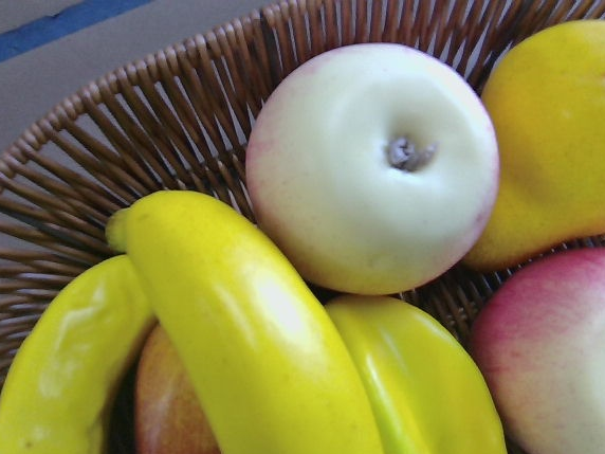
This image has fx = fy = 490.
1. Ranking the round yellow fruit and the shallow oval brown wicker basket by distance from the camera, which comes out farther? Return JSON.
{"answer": "shallow oval brown wicker basket"}
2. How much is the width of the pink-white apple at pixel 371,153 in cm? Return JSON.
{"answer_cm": 7.4}
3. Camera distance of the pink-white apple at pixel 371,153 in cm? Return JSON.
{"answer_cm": 13.3}
